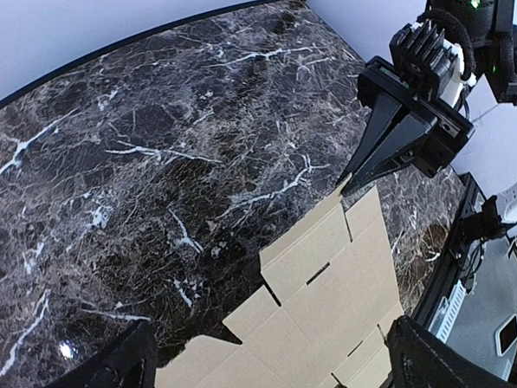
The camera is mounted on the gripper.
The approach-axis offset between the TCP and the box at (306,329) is 12.6 centimetres.
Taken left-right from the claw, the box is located 3.4 centimetres right.
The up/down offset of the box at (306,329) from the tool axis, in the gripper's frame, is 15.9 centimetres down.
